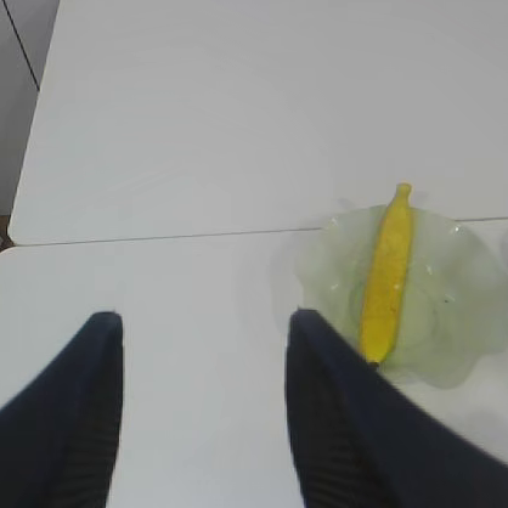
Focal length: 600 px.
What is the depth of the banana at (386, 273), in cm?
65.3
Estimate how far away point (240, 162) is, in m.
0.826
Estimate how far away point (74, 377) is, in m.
0.091
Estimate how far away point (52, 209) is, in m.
0.805
